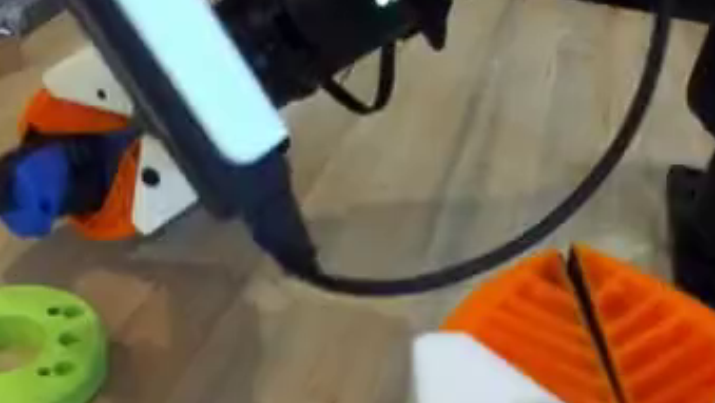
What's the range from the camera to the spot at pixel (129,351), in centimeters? roughly 38.3 centimeters
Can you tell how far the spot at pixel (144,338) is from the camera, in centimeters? roughly 39.2 centimeters
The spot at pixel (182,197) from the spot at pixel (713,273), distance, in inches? roughly 12.4 inches
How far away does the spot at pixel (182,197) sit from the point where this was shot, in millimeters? roughly 377 millimeters
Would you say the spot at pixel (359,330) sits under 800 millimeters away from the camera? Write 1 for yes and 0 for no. 1
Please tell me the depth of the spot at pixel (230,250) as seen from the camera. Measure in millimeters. roughly 459 millimeters
